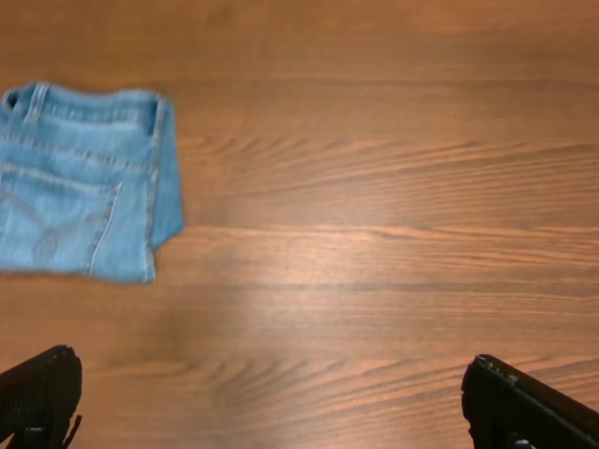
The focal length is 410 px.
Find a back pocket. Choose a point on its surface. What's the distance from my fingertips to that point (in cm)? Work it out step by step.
Where the fingertips would meet: at (270, 368), depth ~ 9.5 cm
Back pocket: at (53, 210), depth ~ 46.4 cm
Forward = object depth - fingertip depth = 46.4 - 9.5 = 36.9 cm
Right of the fingertips ~ -25.4 cm
Down from the fingertips ~ -5.1 cm
Total distance = sqrt(forward**2 + right**2 + down**2) = sqrt(36.9**2 + (-25.4)**2 + (-5.1)**2) = 45.1 cm
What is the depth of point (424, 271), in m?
0.513
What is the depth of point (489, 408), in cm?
8.5
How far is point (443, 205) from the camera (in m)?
0.534
